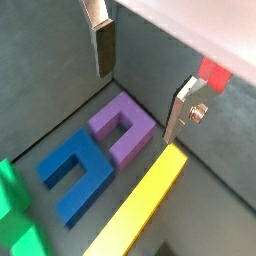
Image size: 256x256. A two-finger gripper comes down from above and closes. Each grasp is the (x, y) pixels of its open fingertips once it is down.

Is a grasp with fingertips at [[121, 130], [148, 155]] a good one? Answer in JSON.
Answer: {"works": true}

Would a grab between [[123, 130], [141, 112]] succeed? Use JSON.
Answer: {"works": true}

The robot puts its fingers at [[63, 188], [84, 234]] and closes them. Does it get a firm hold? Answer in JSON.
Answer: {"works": true}

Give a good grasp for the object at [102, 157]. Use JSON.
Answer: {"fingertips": [[78, 174], [102, 150]]}

